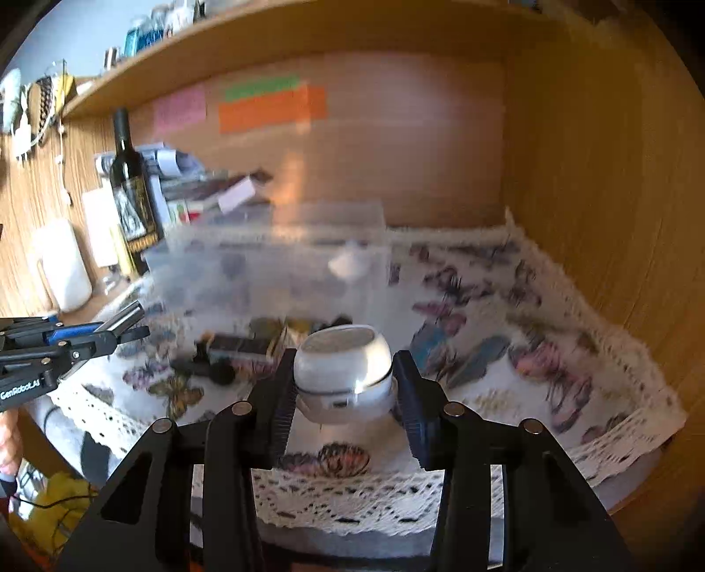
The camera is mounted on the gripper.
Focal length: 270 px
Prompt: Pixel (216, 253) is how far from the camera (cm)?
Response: Around 21.9 cm.

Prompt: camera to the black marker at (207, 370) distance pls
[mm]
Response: Around 185 mm.

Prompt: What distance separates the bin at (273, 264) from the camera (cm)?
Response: Around 22.2 cm.

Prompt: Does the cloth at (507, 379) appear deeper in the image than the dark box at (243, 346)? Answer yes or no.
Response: No.

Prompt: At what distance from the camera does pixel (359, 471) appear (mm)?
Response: Around 127 mm.

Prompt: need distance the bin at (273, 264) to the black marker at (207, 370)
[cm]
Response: Around 10.3 cm.

